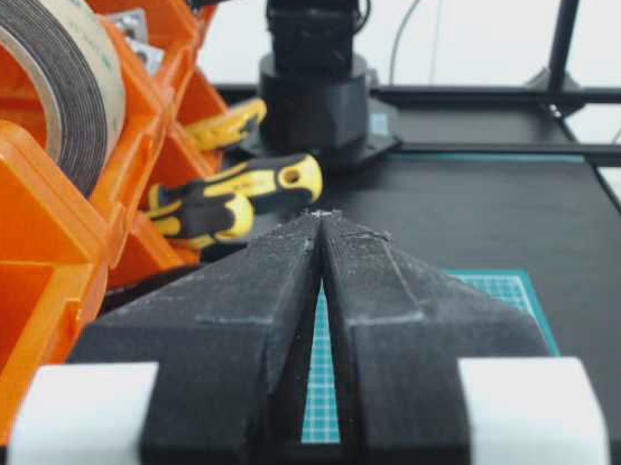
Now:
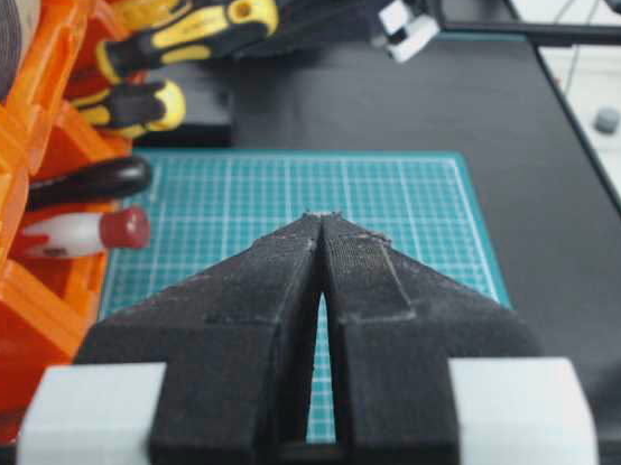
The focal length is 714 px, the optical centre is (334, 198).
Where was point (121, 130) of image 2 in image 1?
[191, 240]
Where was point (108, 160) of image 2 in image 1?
[177, 268]
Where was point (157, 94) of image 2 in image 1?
[227, 204]
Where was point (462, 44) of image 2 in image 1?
[520, 165]
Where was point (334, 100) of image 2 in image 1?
[394, 220]
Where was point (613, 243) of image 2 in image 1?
out of view
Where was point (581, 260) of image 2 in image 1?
out of view
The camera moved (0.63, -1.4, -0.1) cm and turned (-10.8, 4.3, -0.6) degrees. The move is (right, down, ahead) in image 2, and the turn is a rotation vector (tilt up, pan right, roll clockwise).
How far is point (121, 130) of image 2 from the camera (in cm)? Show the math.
In image 1: (191, 240)
Lens distortion: small
Corrected for the turn = (191, 240) rotated by (10.8, -4.3, 0.6) degrees = (133, 102)
Parallax in y = 102 - 130 = -28 px
Pixels from centre = 102 - 198 = -96 px
Depth = (focal length * move down - pixels from centre * move ahead) / parallax = (714 * (-1.4) - (-96) * (-0.1)) / (-28) = (-999.6 - 9.6) / (-28) = -1009.2 / (-28) = 36.0 cm
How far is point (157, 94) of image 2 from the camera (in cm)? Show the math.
In image 1: (227, 204)
Lens distortion: small
Corrected for the turn = (227, 204) rotated by (10.8, -4.3, 0.6) degrees = (170, 66)
Parallax in y = 66 - 94 = -28 px
Pixels from centre = 66 - 198 = -132 px
Depth = (focal length * move down - pixels from centre * move ahead) / parallax = (714 * (-1.4) - (-132) * (-0.1)) / (-28) = (-999.6 - 13.2) / (-28) = -1012.8 / (-28) = 36.2 cm
